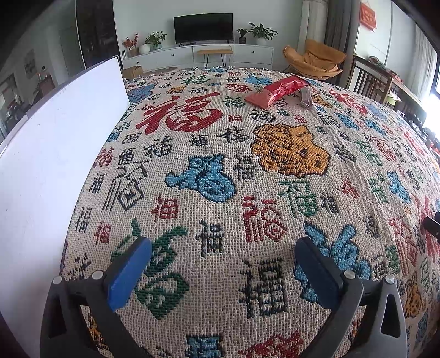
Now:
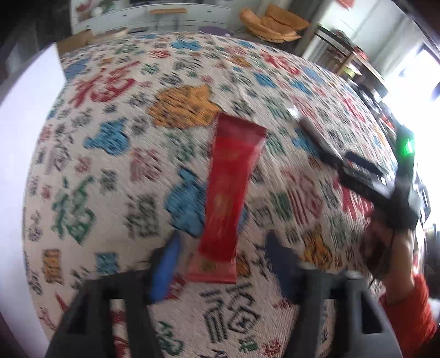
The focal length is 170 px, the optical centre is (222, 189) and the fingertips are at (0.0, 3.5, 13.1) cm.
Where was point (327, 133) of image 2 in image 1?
[406, 174]
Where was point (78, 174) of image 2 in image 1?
[157, 219]
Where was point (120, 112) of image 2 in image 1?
[214, 146]
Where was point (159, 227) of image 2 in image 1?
[289, 302]
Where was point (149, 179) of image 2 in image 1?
[271, 238]
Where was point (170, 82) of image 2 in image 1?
[264, 119]
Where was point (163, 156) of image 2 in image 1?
[283, 208]
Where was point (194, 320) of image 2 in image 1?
out of view
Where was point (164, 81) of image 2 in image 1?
[256, 117]
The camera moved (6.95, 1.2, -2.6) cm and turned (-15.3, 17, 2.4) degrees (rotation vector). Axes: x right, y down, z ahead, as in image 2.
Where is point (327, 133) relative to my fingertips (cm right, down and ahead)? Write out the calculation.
Match in image 1: (406, 174)
Lens distortion: too large to triangulate
Estimated depth ≈ 25.0 cm
Right of the camera ≈ 18.7 cm
Down from the camera ≈ -10.1 cm
From the fingertips = (right, down, depth) - fingertips = (18.7, -10.1, 25.0) - (0.0, 3.5, 13.1) = (18.7, -13.6, 11.9) cm
Would closing now pinch that exact spot? no
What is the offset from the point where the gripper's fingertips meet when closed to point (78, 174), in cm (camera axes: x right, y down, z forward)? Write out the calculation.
Match in image 1: (157, 219)
Lens distortion: too large to triangulate
Estimated depth ≈ 13.1 cm
Right of the camera ≈ -15.3 cm
Down from the camera ≈ -1.6 cm
From the fingertips = (right, down, depth) - fingertips = (-15.3, -1.6, 13.1) - (0.0, 3.5, 13.1) = (-15.3, -5.1, 0.0) cm
Would closing now pinch that exact spot? no
